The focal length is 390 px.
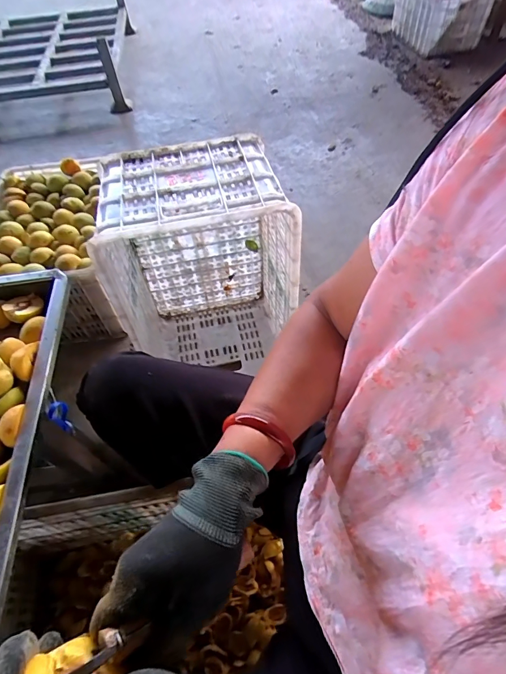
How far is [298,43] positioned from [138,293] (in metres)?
2.092

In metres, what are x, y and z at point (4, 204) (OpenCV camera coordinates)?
(-0.695, -0.370, 1.082)

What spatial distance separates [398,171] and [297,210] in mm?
1122

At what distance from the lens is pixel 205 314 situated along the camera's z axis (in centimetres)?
114.6

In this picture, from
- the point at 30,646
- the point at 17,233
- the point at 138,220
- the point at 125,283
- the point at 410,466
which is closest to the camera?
the point at 30,646

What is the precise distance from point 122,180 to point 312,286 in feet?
2.124

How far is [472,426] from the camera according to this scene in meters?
0.232

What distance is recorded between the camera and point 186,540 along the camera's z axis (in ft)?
0.824

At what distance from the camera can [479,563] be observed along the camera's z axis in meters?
0.202

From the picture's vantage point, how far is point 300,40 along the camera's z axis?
2192 mm

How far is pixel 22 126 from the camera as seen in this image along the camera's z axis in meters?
1.834

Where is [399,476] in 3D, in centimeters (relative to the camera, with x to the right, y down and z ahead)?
(10.6, 10.1, 27.9)

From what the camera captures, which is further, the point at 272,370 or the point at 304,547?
the point at 304,547

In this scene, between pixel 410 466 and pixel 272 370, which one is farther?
pixel 272 370

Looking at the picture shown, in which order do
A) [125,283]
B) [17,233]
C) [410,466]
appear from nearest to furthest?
1. [410,466]
2. [125,283]
3. [17,233]

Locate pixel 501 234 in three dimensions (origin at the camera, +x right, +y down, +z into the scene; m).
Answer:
(0.132, -0.054, 0.204)

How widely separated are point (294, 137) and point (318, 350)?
1.604 metres

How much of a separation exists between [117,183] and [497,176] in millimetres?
649

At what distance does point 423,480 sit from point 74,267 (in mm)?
887

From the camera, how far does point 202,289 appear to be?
1.075 meters

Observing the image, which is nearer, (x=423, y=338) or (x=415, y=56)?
(x=423, y=338)

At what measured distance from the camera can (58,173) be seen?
3.752 feet

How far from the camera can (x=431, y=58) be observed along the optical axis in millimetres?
2090
